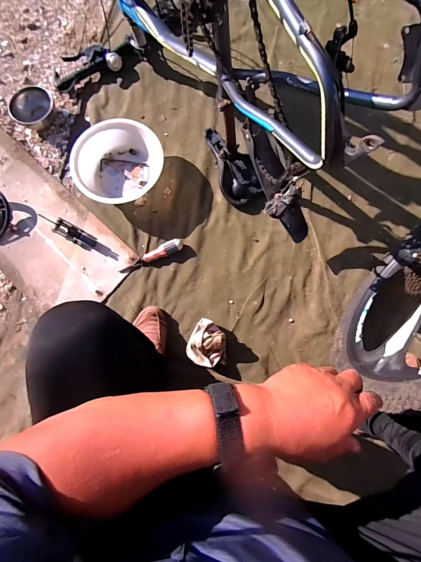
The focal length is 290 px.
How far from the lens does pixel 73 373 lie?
30.3 cm

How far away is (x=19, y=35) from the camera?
89.6 cm

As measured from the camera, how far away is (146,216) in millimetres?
842

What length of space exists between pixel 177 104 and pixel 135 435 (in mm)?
930

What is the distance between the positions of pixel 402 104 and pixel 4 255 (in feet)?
3.189

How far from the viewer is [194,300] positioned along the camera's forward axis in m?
0.815

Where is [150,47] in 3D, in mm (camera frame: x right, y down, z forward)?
(-176, -690, 850)

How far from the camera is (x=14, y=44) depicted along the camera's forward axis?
89.4 centimetres

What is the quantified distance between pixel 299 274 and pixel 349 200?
0.904ft

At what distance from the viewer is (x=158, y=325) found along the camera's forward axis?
0.768 meters

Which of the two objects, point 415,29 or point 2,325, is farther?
point 2,325

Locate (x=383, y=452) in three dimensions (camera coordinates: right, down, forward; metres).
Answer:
(0.477, 0.472, 0.791)

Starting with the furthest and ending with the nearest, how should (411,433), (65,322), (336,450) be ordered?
1. (411,433)
2. (65,322)
3. (336,450)

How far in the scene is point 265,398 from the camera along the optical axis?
0.275 meters

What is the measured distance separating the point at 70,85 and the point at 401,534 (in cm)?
124.8

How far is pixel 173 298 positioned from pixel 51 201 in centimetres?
46.3

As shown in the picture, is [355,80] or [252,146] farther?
[355,80]

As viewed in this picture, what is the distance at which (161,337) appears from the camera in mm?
755

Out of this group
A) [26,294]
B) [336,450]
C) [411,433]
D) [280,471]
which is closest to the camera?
[336,450]

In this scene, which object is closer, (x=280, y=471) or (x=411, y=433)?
(x=411, y=433)

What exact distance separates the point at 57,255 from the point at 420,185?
1087 mm

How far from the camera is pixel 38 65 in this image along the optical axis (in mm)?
891

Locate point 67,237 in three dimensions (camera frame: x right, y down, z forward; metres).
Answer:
(-0.409, -0.123, 0.819)
